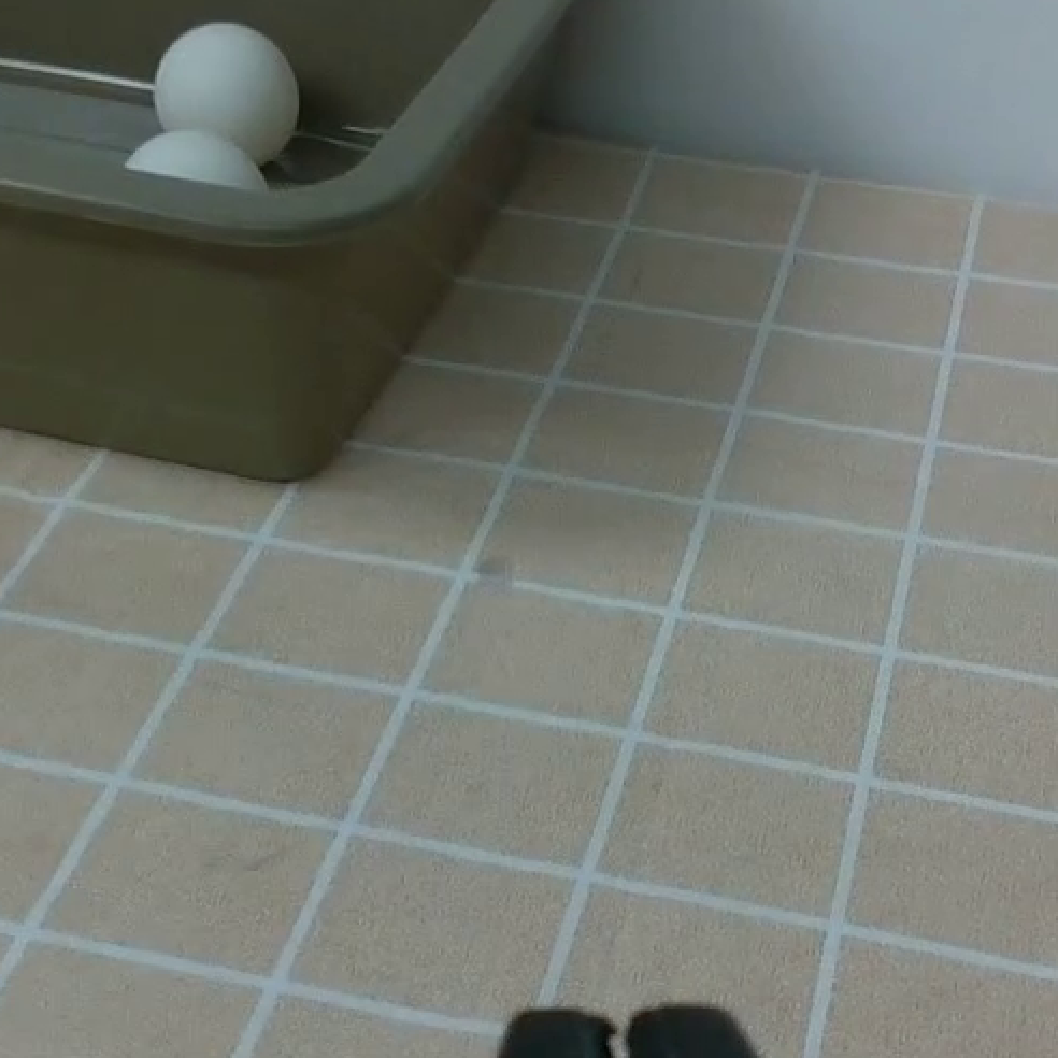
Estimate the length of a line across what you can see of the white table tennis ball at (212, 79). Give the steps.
Real size ~ 4.0 cm
Edge pixels: (159, 61), (297, 109)
Size in the image = sqrt((297 - 159)**2 + (109 - 61)**2) = 146 px
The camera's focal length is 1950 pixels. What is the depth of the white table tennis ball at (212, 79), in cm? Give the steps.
Depth = focal length * real size / size in the image = 1950 * 4.0 / 146 = 53.4 cm
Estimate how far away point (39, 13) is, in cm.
60.0
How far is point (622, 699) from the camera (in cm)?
40.9
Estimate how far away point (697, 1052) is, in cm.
10.7
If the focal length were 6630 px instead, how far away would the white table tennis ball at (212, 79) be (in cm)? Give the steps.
Depth = focal length * real size / size in the image = 6630 * 4.0 / 146 = 181.6 cm
